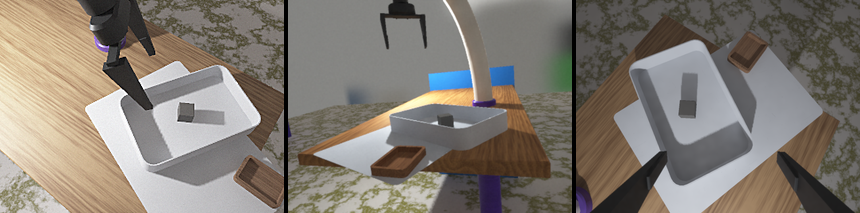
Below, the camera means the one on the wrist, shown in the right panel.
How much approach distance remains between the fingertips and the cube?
207 mm.
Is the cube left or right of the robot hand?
Left.
